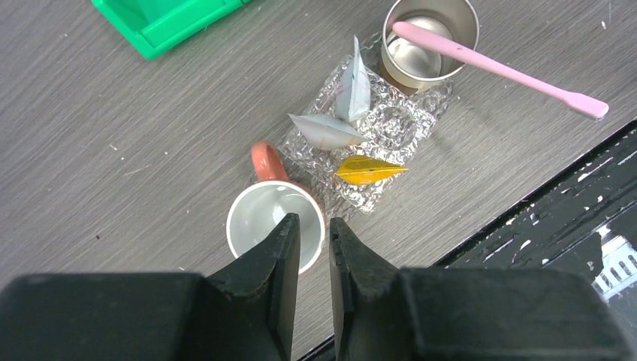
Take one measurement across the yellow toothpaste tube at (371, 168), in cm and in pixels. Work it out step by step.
Real span ≈ 1.9 cm
Edge pixels: (368, 184), (374, 159)
Span in pixels = √((374 − 368)² + (184 − 159)²) = 26 px
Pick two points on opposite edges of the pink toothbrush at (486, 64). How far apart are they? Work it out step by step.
Real span ≈ 18.3 cm
Edge pixels: (388, 24), (606, 113)
Span in pixels = √((606 − 388)² + (113 − 24)²) = 235 px
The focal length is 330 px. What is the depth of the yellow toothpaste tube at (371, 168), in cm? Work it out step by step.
Depth = focal length × real span ÷ span in pixels = 330 × 1.9 ÷ 26 = 24.1 cm
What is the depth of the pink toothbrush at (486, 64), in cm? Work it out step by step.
Depth = focal length × real span ÷ span in pixels = 330 × 18.3 ÷ 235 = 25.7 cm
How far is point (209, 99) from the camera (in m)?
0.37
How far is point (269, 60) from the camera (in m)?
0.36
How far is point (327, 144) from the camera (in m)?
0.23
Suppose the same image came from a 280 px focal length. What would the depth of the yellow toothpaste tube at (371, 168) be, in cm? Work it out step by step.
Depth = focal length × real span ÷ span in pixels = 280 × 1.9 ÷ 26 = 20.5 cm
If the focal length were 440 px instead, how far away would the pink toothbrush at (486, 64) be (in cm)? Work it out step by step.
Depth = focal length × real span ÷ span in pixels = 440 × 18.3 ÷ 235 = 34.3 cm
